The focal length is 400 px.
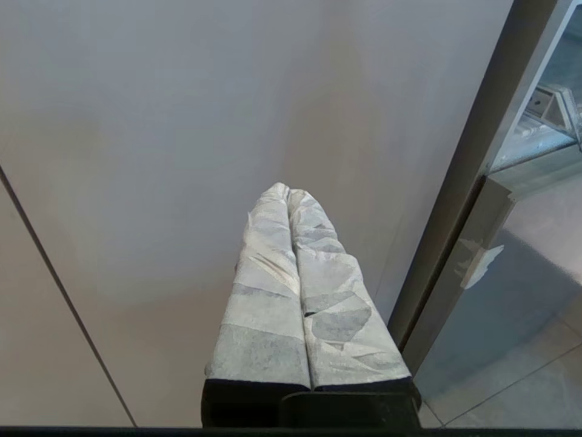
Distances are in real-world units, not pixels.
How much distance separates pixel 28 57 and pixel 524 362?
1409mm

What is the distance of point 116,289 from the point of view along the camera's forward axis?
1.422 ft

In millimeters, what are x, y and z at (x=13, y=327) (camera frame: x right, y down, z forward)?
(-300, 118, 397)

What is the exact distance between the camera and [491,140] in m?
0.571

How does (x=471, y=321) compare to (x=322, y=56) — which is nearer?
(x=322, y=56)

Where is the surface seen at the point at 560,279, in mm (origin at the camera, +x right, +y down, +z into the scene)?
(598, 137, 937)

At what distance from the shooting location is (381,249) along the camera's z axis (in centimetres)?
65.1

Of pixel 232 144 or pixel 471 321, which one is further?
pixel 471 321

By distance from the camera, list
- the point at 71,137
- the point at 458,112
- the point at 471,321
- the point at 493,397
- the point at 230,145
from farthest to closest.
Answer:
1. the point at 493,397
2. the point at 471,321
3. the point at 458,112
4. the point at 230,145
5. the point at 71,137

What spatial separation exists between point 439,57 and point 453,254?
1.180 feet

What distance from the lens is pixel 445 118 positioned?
0.517 m

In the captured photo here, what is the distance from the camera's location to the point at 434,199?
636 millimetres

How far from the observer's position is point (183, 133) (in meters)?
0.350

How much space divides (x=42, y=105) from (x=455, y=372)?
3.649 feet

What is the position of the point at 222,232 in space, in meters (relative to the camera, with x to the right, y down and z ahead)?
(-0.080, 0.016, 0.454)

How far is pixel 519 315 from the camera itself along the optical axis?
979mm

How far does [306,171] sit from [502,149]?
31.9cm

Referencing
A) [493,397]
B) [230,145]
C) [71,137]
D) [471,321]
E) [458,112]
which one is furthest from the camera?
[493,397]

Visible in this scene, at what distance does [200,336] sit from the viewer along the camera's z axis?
56.8cm

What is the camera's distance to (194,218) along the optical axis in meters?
0.420

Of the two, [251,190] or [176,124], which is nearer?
[176,124]

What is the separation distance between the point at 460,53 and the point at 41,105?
41.9cm

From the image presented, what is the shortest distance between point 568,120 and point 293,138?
1.325 feet
